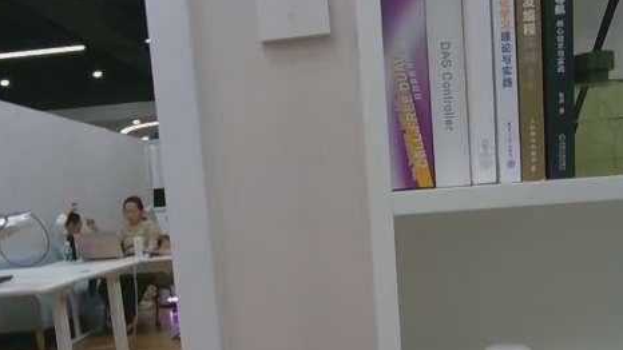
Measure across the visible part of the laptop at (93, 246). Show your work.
Physical size: about 31.4 cm
Edges: (79, 246), (120, 246)
Size in pixels = 120 - 79 = 41 px
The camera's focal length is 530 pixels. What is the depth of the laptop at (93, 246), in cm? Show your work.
Distance = focal length * physical size / size in pixels = 530 * 31.4 / 41 = 405.9 cm
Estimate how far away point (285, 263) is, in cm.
67.4
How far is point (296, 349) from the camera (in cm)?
68.8
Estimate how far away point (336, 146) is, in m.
0.649
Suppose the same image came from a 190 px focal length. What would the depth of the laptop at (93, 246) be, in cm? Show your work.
Distance = focal length * physical size / size in pixels = 190 * 31.4 / 41 = 145.5 cm
